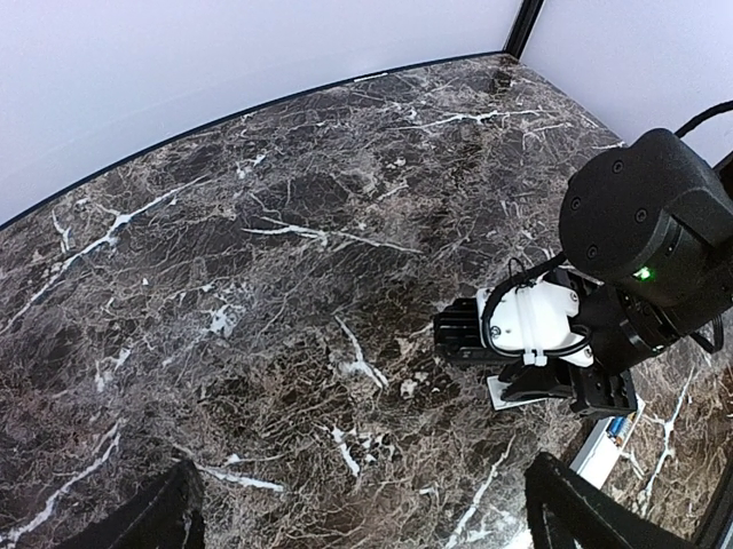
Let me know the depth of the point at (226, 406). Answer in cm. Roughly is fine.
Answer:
about 27 cm
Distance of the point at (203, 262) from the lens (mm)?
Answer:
about 335 mm
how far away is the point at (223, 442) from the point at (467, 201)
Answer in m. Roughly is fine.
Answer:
about 0.34 m
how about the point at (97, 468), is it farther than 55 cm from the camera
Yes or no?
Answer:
no
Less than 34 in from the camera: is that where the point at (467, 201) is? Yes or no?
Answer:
yes
